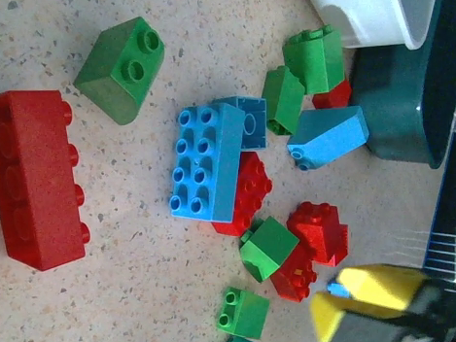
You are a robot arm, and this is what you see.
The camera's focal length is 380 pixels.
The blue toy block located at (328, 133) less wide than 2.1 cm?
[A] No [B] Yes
[A] No
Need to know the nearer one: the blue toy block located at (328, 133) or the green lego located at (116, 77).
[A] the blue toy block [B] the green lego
[B] the green lego
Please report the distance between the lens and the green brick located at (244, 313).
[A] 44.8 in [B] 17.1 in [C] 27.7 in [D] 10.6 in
[D] 10.6 in
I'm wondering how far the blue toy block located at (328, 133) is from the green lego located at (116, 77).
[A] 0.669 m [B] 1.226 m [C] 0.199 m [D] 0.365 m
[C] 0.199 m
